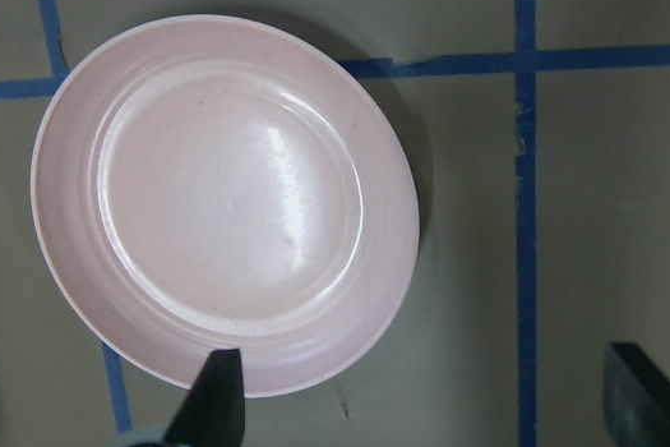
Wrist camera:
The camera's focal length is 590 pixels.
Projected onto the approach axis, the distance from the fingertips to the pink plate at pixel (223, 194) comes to 0.162 meters.
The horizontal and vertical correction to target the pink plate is 0.095 meters to the left and 0.013 meters up.
